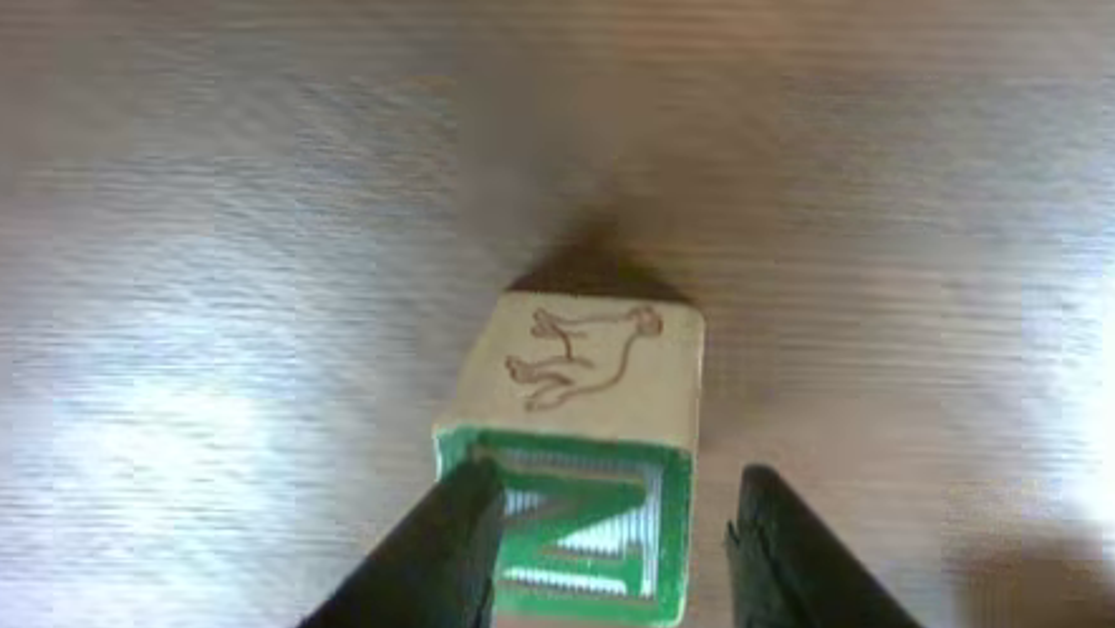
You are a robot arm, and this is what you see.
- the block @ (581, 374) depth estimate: 10 cm
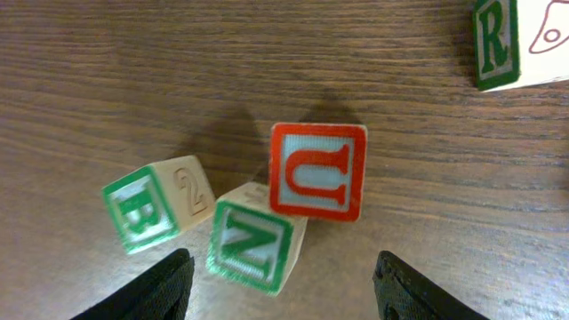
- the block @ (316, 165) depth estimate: 9 cm
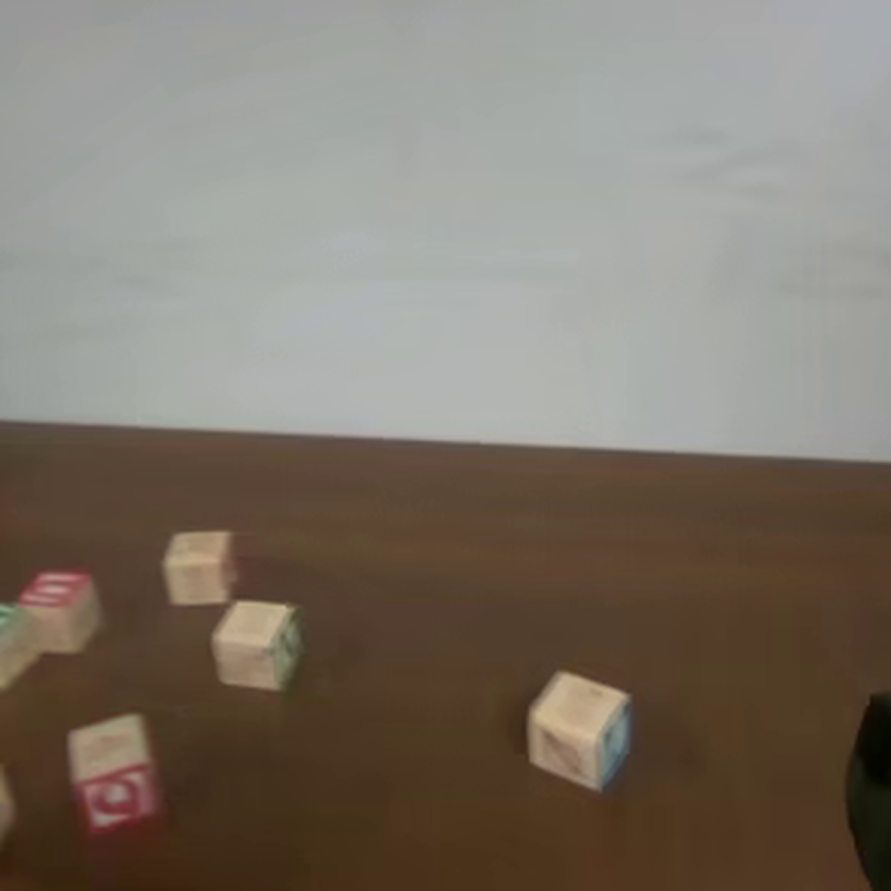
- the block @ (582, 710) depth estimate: 40 cm
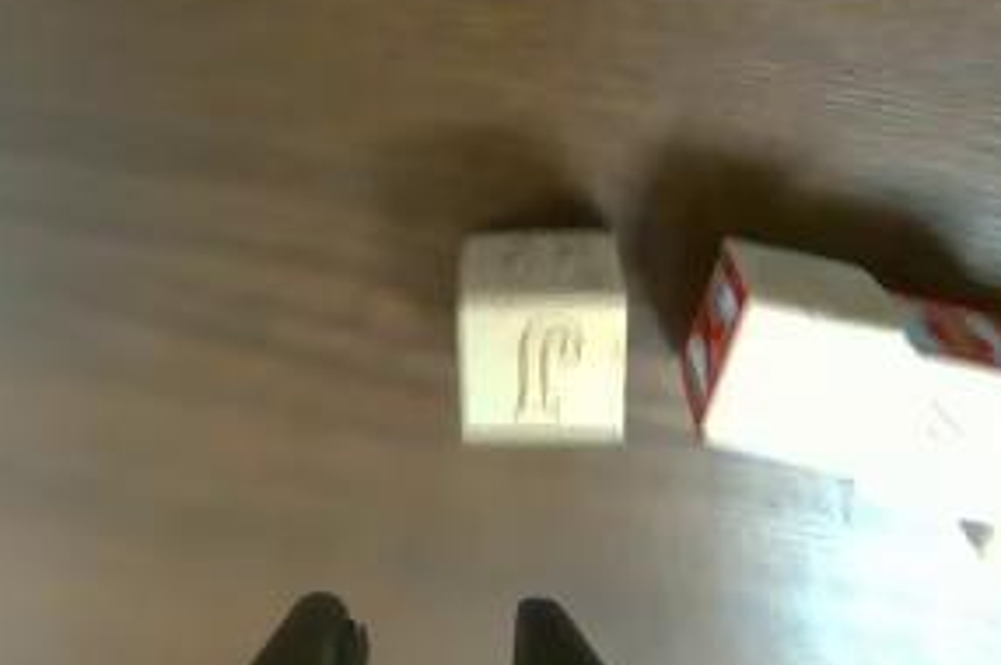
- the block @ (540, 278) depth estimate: 21 cm
